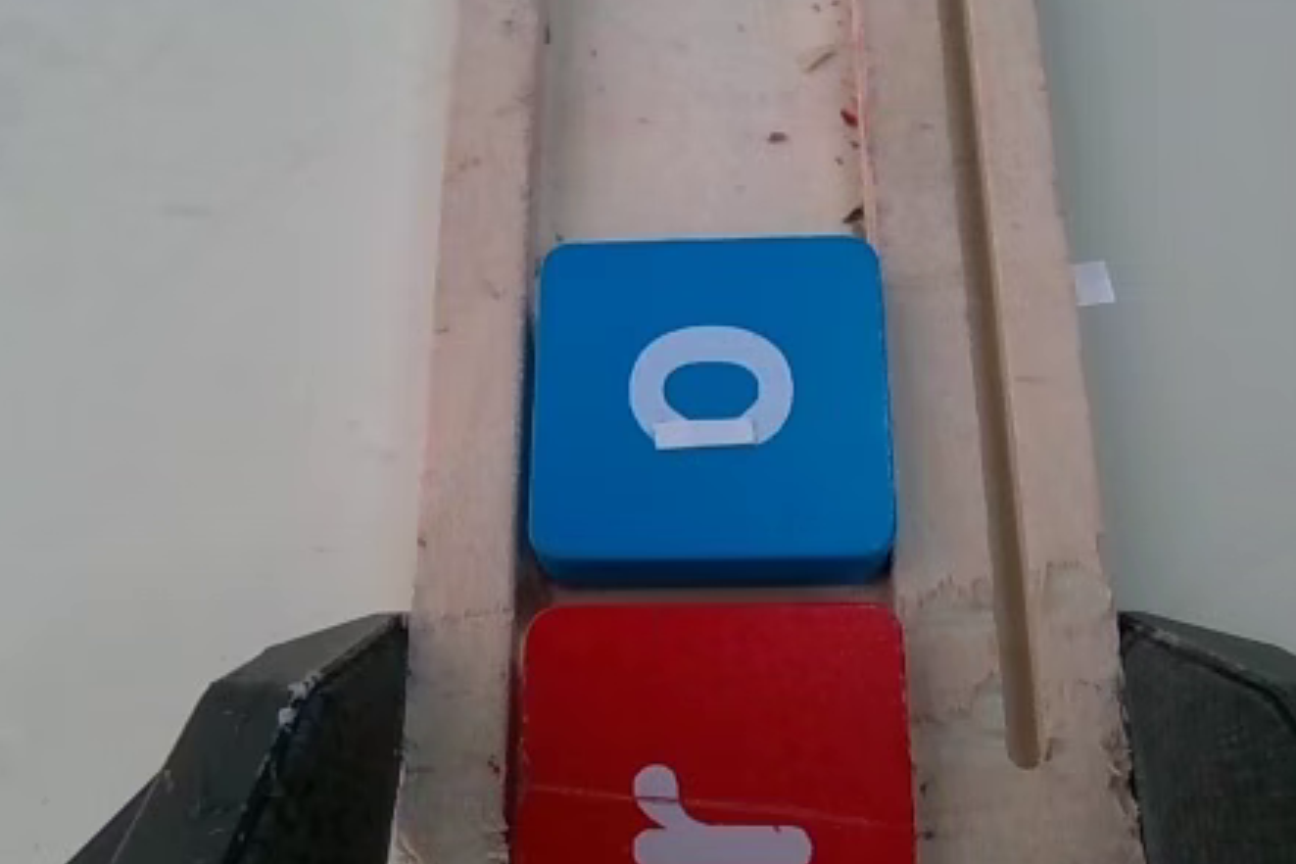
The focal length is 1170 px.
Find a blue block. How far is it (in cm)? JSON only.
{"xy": [715, 430], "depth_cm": 9.8}
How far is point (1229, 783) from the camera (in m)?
0.08
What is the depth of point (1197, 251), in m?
0.11
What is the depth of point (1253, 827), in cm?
7.9
